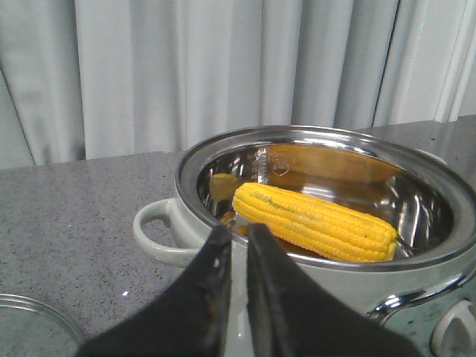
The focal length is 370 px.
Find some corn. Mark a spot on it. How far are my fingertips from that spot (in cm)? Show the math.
Where the fingertips would meet: pixel (237, 267), depth ~ 11.6 cm
Corn: pixel (331, 230), depth ~ 31.3 cm
Ahead = object depth - fingertip depth = 31.3 - 11.6 = 19.7 cm
Right of the fingertips ~ 7.9 cm
Down from the fingertips ~ 2.3 cm
Distance = sqrt(ahead**2 + right**2 + down**2) = sqrt(19.7**2 + 7.9**2 + 2.3**2) = 21.3 cm
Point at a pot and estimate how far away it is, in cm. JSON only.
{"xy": [394, 182], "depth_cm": 36.4}
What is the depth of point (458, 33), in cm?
84.0
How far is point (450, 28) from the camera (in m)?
0.82
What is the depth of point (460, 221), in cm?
27.2
